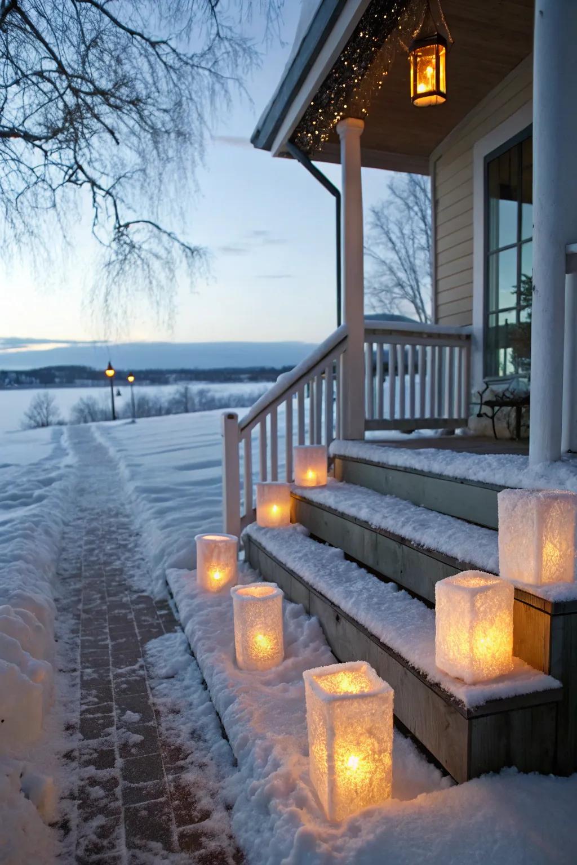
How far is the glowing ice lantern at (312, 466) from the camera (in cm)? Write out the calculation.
Edges: (310, 445), (310, 487)
Actual size ≈ 28.4 cm
Size in the image = 487 − 445 = 42 px
Focal length ≈ 550 px
Depth = focal length × actual size ÷ size in the image = 550 × 28.4 ÷ 42 = 371.9 cm
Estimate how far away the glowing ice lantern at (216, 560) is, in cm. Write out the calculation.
Edges: (216, 534), (216, 592)
Actual size ≈ 34.0 cm
Size in the image = 592 − 534 = 58 px
Depth = focal length × actual size ÷ size in the image = 550 × 34.0 ÷ 58 = 322.4 cm
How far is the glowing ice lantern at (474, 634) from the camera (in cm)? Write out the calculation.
Edges: (471, 570), (471, 684)
Actual size ≈ 32.1 cm
Size in the image = 684 − 570 = 114 px
Depth = focal length × actual size ÷ size in the image = 550 × 32.1 ÷ 114 = 154.9 cm
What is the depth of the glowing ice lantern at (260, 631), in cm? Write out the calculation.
Edges: (256, 583), (262, 671)
Actual size ≈ 36.7 cm
Size in the image = √((262 − 256)² + (671 − 583)²) = 88 px
Depth = focal length × actual size ÷ size in the image = 550 × 36.7 ÷ 88 = 229.4 cm
